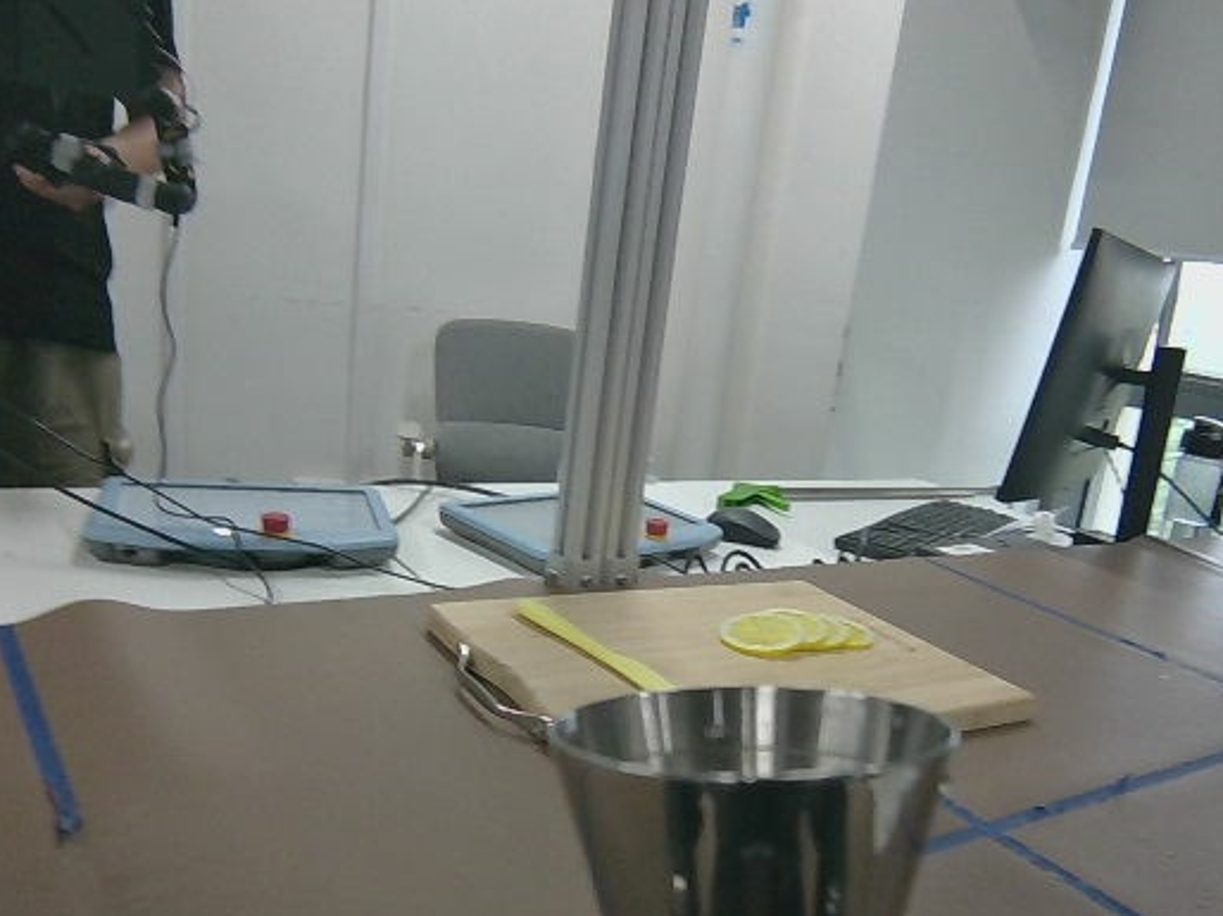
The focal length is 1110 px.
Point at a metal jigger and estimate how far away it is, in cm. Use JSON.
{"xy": [750, 819], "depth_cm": 18.0}
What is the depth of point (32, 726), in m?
0.49
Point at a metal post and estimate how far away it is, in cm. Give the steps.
Pixel: (607, 415)
Edge pixels: (583, 276), (668, 287)
Size in pixels = sqrt((668 - 583)^2 + (287 - 276)^2) = 86 px
Real size ≈ 5.8 cm
Depth = focal length * real size / size in pixels = 1110 * 5.8 / 86 = 74.9 cm
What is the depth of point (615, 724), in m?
0.22
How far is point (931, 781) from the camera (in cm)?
19.1
